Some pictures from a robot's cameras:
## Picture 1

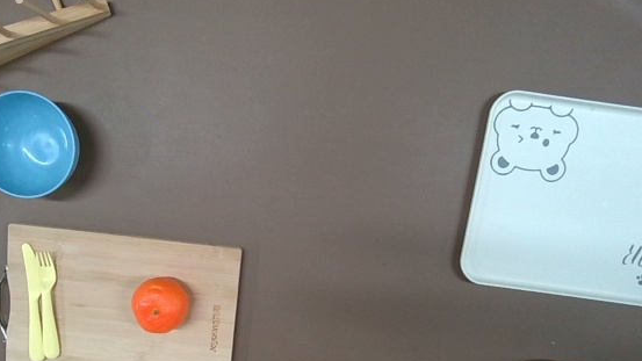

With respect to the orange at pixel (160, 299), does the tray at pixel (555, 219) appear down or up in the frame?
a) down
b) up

b) up

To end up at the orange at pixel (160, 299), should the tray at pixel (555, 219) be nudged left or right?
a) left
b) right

a) left

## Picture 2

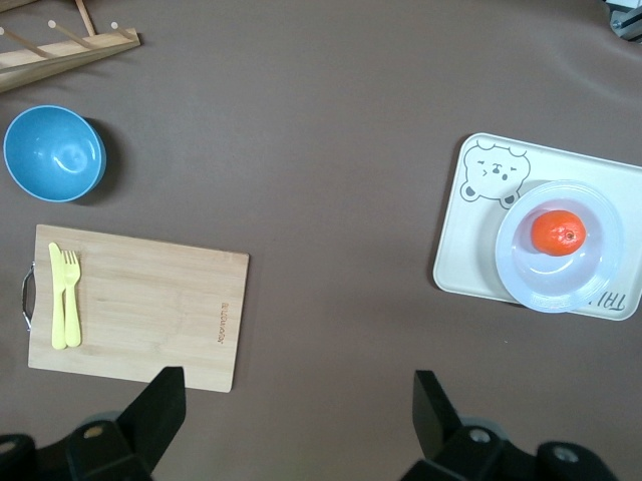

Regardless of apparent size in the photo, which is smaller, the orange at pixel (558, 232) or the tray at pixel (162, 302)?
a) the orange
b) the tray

a) the orange

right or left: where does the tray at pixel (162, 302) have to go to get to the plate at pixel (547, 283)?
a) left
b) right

b) right

